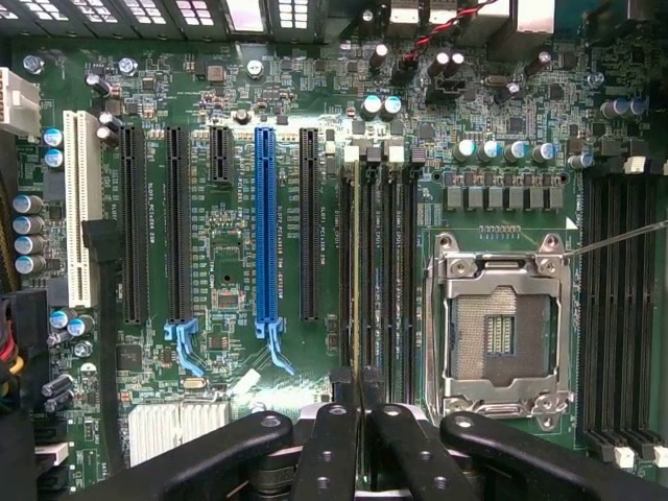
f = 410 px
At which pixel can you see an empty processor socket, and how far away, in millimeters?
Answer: (502, 328), 206 millimeters
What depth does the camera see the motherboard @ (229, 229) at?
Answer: 197 millimeters
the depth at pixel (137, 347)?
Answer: 195 millimeters
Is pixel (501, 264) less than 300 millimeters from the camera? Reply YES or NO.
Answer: YES
